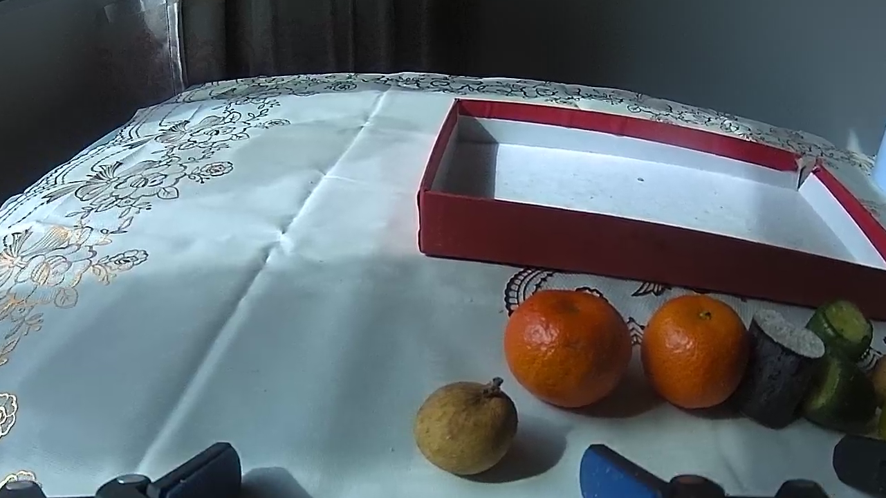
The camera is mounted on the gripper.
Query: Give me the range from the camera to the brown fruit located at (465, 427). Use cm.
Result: 14.3 cm
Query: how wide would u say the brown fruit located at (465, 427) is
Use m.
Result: 0.030 m
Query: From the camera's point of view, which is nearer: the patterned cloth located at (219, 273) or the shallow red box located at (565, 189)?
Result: the patterned cloth
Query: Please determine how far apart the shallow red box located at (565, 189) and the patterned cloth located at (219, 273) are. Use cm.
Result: 21.6 cm
